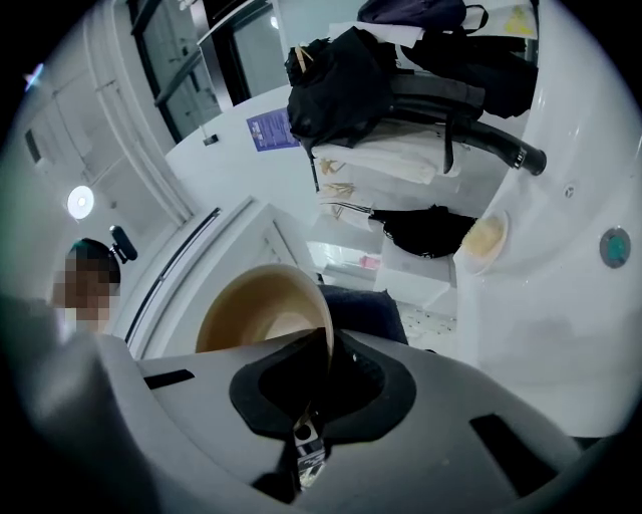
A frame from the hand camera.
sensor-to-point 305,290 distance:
118 mm.
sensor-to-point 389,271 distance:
1005 mm.
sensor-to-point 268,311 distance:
138 mm.
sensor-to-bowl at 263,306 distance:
137 mm.
